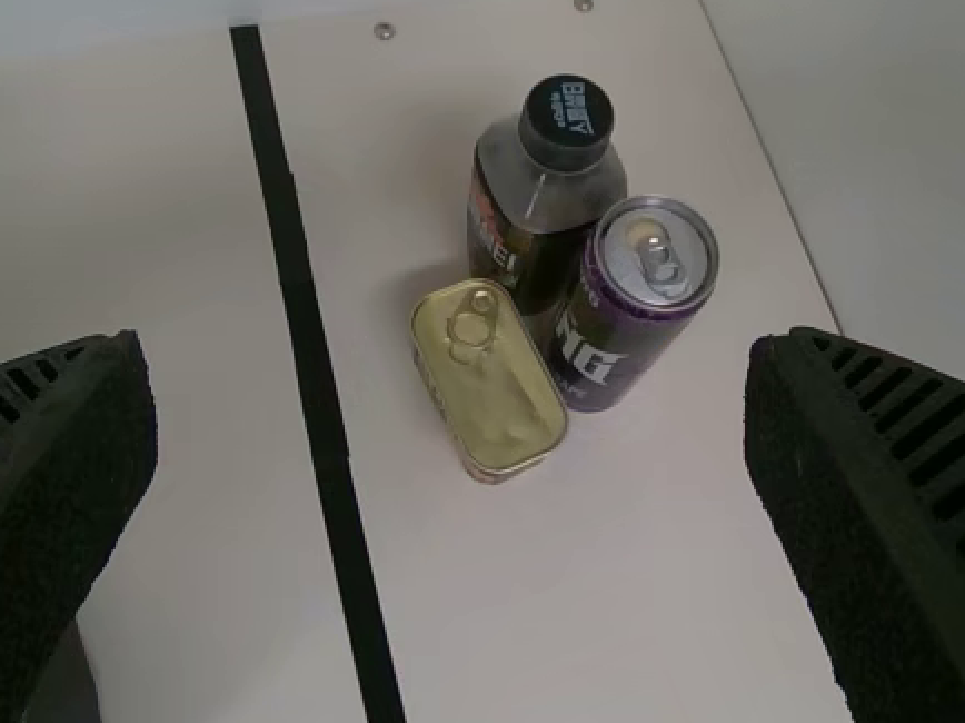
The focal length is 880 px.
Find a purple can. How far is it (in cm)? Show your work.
Location: (628, 312)
Edges: (581, 263), (670, 343)
Size in the image = sqrt((670 - 581)^2 + (343 - 263)^2) = 120 px
Actual size ≈ 5.4 cm
Distance from the camera = focal length * actual size / size in the image = 880 * 5.4 / 120 = 39.6 cm
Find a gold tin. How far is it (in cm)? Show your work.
Location: (492, 383)
Edges: (443, 287), (529, 465)
Size in the image = sqrt((529 - 443)^2 + (465 - 287)^2) = 198 px
Actual size ≈ 10.3 cm
Distance from the camera = focal length * actual size / size in the image = 880 * 10.3 / 198 = 45.8 cm
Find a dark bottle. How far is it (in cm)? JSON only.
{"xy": [530, 223], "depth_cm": 40.5}
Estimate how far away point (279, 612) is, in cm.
43.4
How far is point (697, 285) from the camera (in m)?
0.368
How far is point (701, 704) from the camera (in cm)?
44.2
